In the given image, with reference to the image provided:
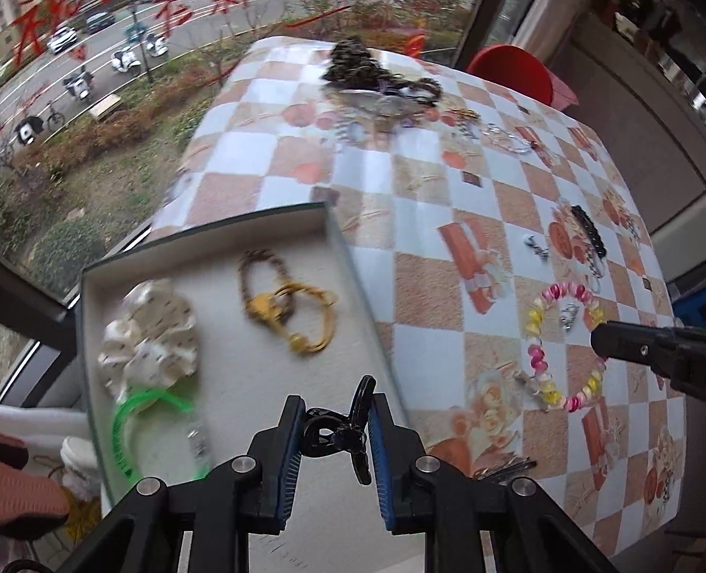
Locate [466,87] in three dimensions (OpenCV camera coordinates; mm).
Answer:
(204, -361, 459)

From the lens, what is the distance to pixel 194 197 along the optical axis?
10.46 inches

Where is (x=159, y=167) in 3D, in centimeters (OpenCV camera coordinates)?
(-87.5, -58.1, 119.9)

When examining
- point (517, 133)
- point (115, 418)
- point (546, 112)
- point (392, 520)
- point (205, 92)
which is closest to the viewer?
point (392, 520)

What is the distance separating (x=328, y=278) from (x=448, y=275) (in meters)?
0.109

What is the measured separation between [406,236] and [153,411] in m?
0.258

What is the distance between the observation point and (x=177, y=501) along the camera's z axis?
0.181 feet

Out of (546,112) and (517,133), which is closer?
(517,133)

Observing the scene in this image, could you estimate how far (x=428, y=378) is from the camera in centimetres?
23.6

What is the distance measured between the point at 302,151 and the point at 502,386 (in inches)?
11.71

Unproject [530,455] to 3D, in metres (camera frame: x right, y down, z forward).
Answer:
(0.162, 0.144, 0.221)

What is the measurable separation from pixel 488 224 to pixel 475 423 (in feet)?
0.664

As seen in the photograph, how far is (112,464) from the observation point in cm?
14.5

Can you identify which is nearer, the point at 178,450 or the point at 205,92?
the point at 178,450

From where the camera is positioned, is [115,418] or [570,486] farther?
[570,486]

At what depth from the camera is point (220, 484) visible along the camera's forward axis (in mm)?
60

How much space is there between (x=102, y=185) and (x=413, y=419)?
1.655m

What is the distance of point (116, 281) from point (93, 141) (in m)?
1.903

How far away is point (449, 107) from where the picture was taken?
1.340 ft

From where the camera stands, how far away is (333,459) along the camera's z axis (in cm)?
19.5

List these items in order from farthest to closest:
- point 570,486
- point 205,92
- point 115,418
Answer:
point 205,92, point 570,486, point 115,418

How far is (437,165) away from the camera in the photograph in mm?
339

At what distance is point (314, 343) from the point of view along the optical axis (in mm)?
227
